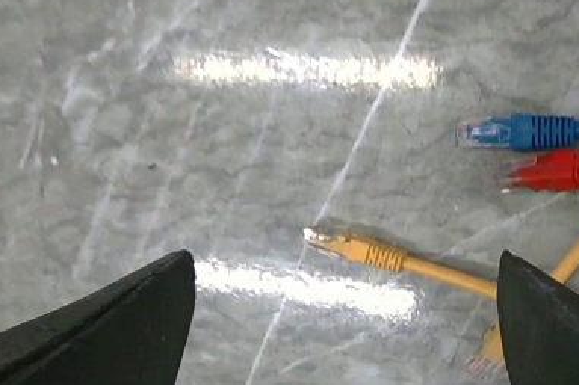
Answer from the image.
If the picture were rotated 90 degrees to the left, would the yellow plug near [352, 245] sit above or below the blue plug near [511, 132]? below
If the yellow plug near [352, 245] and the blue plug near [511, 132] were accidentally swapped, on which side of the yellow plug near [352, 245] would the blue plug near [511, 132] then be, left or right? left
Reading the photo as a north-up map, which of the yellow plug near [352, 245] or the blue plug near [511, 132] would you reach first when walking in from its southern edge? the yellow plug
